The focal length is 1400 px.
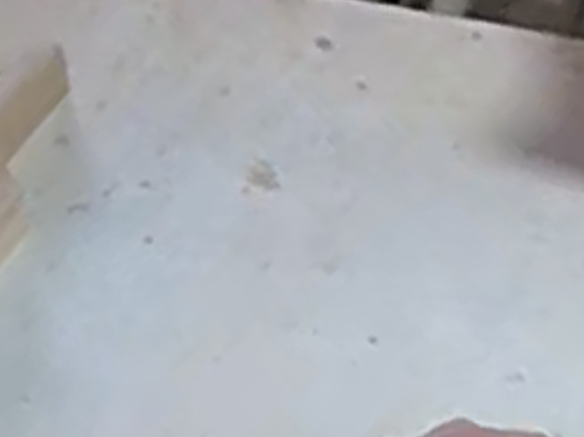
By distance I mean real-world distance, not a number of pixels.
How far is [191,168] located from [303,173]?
6.5 centimetres

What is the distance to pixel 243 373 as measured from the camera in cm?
70.9

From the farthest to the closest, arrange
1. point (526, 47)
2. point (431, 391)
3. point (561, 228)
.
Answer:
point (526, 47) > point (561, 228) > point (431, 391)

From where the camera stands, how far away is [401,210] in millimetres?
798

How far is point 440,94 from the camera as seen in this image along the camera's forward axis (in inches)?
33.74

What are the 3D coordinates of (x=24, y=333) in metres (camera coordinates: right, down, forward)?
(-0.138, 0.059, 0.716)

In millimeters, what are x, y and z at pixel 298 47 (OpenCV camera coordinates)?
(4, -105, 868)

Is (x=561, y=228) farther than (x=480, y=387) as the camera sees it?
Yes

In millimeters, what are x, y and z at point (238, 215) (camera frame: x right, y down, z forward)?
(-30, -2, 789)

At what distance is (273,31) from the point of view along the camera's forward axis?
2.873 ft

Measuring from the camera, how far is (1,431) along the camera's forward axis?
67.8 centimetres

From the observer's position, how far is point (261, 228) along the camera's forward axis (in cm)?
78.2

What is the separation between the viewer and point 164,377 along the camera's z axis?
2.299 feet

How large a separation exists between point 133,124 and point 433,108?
0.590ft

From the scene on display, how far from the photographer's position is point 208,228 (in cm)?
77.8

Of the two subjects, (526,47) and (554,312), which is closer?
(554,312)

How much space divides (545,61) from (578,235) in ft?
0.475

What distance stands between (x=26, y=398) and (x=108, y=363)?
0.147 ft

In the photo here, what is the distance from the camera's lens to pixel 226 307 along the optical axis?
29.09 inches

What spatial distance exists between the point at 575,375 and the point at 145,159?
270mm

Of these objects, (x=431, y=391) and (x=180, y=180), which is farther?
(x=180, y=180)

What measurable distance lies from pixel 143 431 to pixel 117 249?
0.122 m

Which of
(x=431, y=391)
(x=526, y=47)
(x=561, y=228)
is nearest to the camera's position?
(x=431, y=391)
